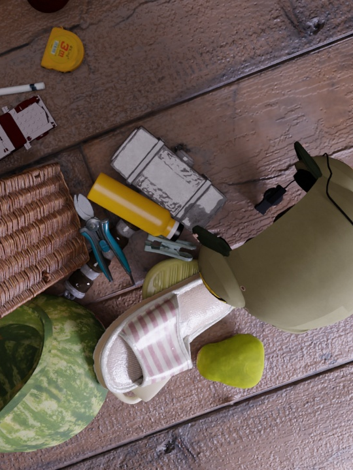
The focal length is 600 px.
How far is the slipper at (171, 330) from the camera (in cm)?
85.9
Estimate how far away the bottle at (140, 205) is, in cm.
86.9
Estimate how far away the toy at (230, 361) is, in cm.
97.7
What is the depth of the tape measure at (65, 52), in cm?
91.8
